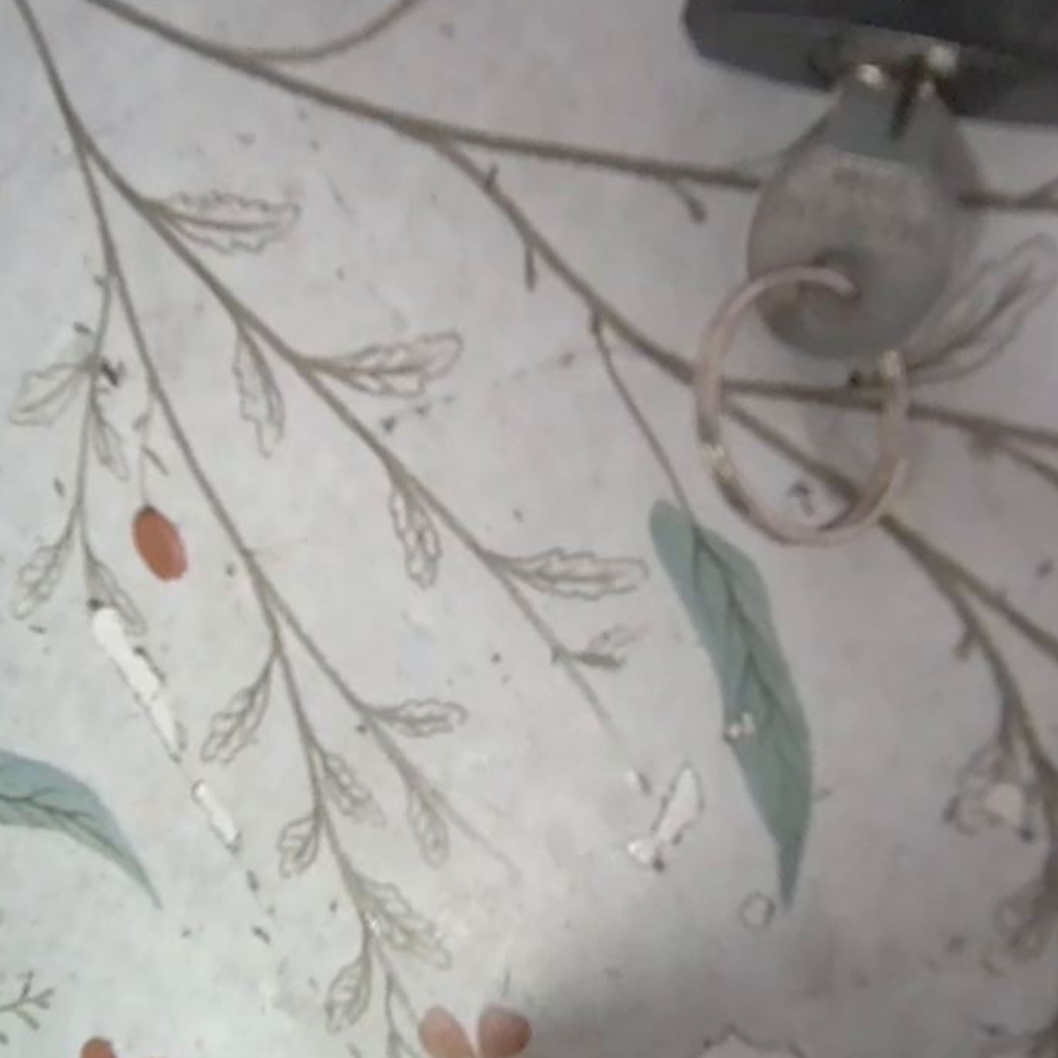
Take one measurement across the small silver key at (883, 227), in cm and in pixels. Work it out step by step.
Actual size ≈ 1.6 cm
Edge pixels: (788, 157), (952, 279)
Apparent size = √((952 - 788)² + (279 - 157)²) = 204 px
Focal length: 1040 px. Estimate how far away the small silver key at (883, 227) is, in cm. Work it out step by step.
Depth = focal length · actual size / apparent size = 1040 · 1.6 / 204 = 8.2 cm
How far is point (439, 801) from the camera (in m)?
0.105
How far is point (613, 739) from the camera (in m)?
0.098
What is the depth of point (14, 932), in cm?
12.4
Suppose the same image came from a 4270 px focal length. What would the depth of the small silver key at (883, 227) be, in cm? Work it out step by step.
Depth = focal length · actual size / apparent size = 4270 · 1.6 / 204 = 33.5 cm
